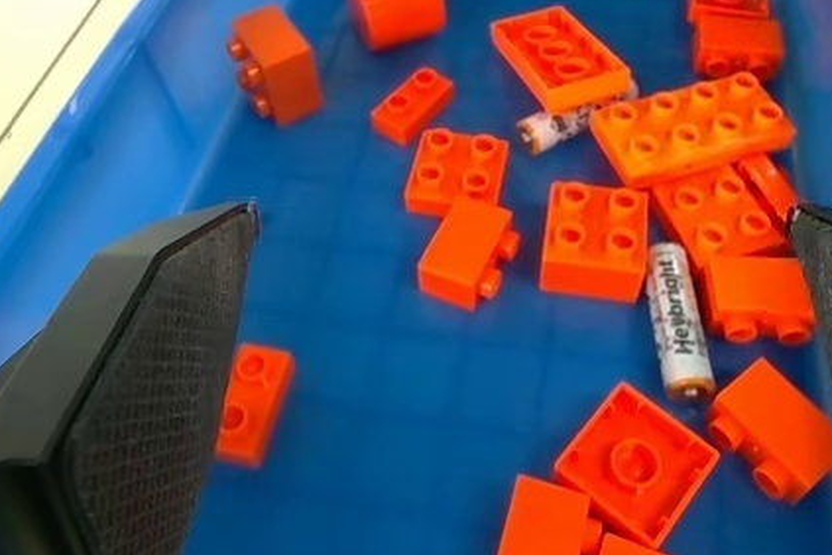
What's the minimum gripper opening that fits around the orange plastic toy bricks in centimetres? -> 2.9 cm.
